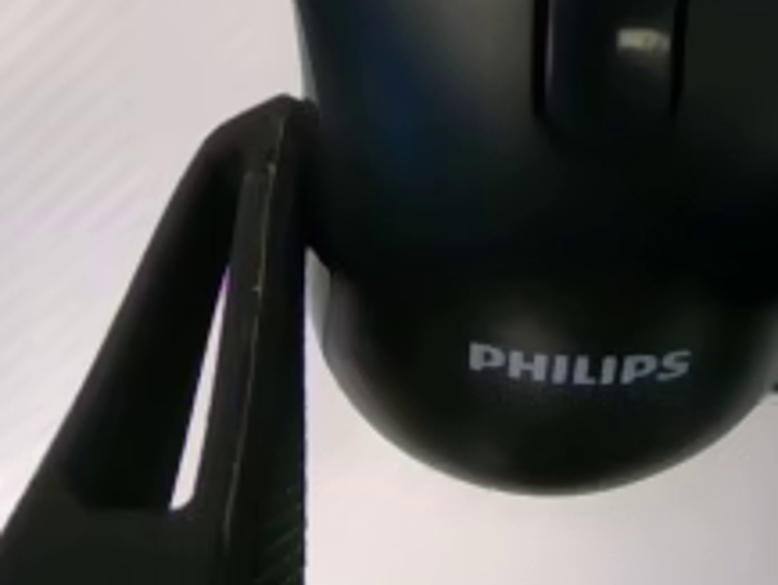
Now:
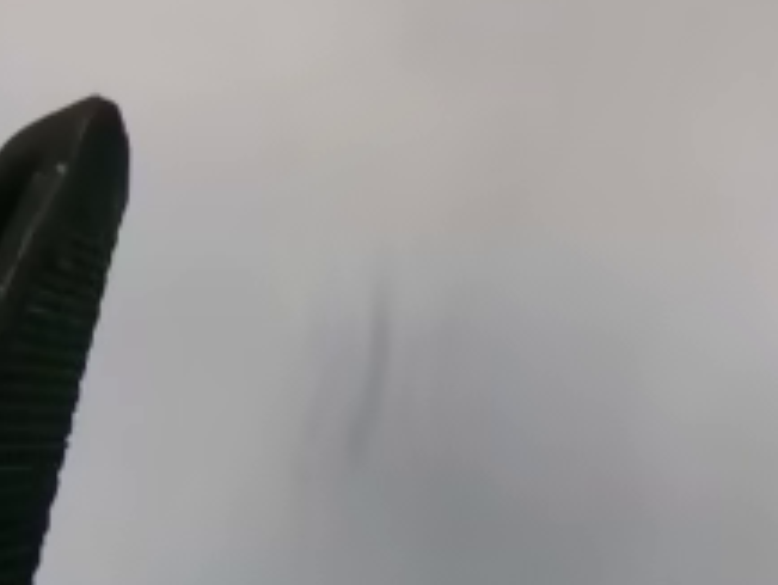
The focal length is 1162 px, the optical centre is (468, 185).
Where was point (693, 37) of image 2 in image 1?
out of view
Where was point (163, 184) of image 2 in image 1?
out of view
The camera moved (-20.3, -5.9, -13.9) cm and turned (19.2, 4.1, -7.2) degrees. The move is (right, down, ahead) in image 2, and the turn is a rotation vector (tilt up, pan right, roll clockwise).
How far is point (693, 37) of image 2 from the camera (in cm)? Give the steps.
In image 1: out of view, so can't triangulate
Estimated depth ≈ 34.7 cm
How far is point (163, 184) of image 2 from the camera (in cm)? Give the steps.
In image 1: out of view, so can't triangulate
Estimated depth ≈ 32.2 cm
